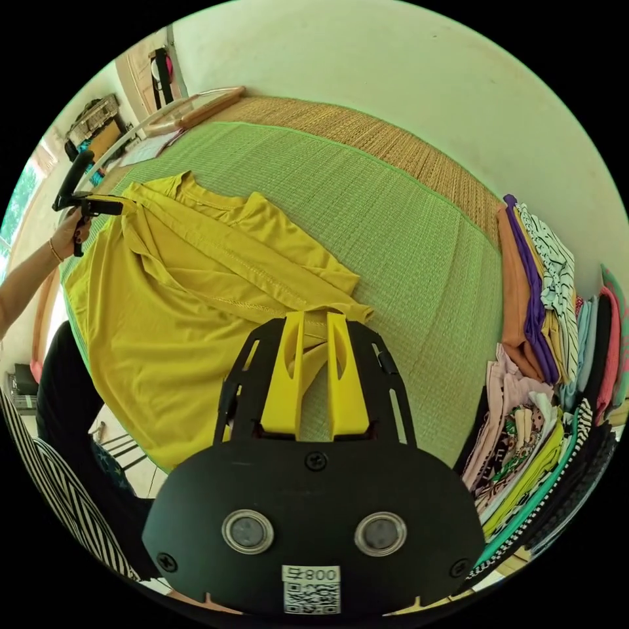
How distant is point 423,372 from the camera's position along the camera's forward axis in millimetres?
297

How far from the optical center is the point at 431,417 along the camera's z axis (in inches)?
11.16

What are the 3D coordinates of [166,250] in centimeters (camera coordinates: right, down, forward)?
(-32.7, -14.7, 30.0)

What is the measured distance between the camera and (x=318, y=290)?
0.969 ft

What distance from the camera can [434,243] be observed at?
346 millimetres

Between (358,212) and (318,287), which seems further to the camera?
(358,212)

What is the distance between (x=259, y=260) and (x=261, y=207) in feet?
0.386

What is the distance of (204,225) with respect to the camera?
1.036 feet

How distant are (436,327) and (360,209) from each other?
29.3cm

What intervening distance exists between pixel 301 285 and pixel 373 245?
0.174 metres

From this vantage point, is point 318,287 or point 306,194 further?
point 306,194

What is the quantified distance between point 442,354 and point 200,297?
46.2 centimetres

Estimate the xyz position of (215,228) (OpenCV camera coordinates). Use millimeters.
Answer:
(-210, -183, 315)

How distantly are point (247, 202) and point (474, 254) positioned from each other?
561mm

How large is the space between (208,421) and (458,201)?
2.688 feet

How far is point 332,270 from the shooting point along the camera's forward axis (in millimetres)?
308

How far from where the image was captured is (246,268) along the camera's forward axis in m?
0.300

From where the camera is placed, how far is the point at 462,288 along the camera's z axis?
0.337 metres

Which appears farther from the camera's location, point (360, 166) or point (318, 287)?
point (360, 166)

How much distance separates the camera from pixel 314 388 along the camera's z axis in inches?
10.88

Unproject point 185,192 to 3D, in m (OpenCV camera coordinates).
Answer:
(-0.344, -0.329, 0.334)
